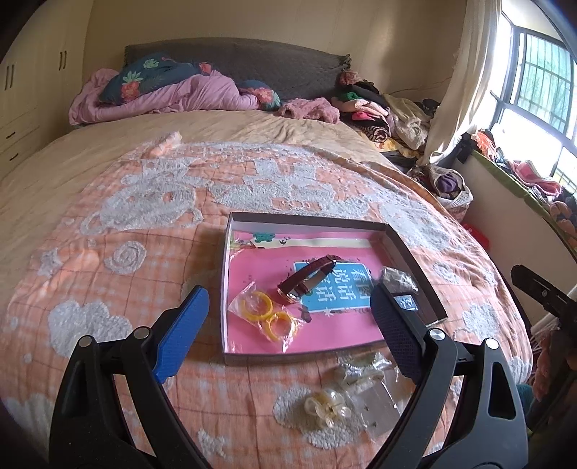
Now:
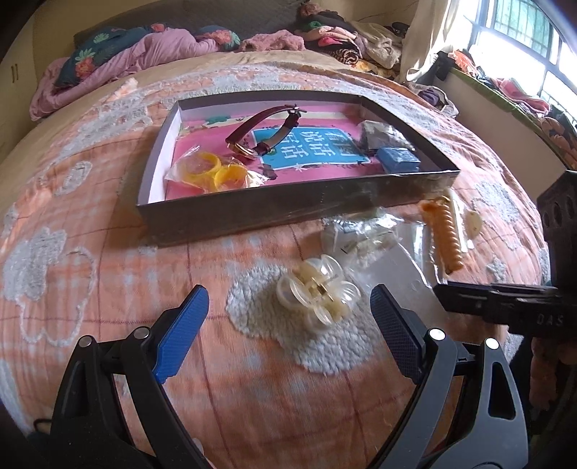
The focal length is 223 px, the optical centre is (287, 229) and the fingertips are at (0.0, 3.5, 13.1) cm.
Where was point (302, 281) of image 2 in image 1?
[320, 402]
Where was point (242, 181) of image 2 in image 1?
[288, 326]
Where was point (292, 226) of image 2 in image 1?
[318, 362]
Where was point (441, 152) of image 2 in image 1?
[438, 298]
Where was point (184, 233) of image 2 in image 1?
[245, 360]
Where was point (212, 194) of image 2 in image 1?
[272, 354]
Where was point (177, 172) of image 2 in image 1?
[238, 307]
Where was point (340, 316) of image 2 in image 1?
[337, 419]
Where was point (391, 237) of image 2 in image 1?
[380, 374]
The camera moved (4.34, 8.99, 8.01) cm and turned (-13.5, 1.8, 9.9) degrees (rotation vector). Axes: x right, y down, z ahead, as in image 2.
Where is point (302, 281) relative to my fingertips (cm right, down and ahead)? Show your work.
Same point in image 1: (320, 402)
Lens distortion: too large to triangulate
Depth: about 12.1 cm
Right of the camera = (x - centre x) * depth / focal length = (302 - 287) * 12.1 / 223 = 0.8 cm
Down from the camera = (y - centre y) * depth / focal length = (281 - 229) * 12.1 / 223 = 2.8 cm
From the fingertips = (right, down, depth) - fingertips = (0.8, 2.8, 12.1) - (0.0, 3.5, 13.1) = (0.8, -0.7, -1.0) cm
Is that point where the fingertips would close? yes
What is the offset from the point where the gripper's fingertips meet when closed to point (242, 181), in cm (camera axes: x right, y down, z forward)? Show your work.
Same point in image 1: (288, 326)
Lens distortion: too large to triangulate
Depth: about 17.7 cm
Right of the camera: about -3.7 cm
Down from the camera: about -4.0 cm
From the fingertips = (right, down, depth) - fingertips = (-3.7, -4.0, 17.7) - (0.0, 3.5, 13.1) = (-3.7, -7.5, 4.6) cm
Is that point where the fingertips would close? no
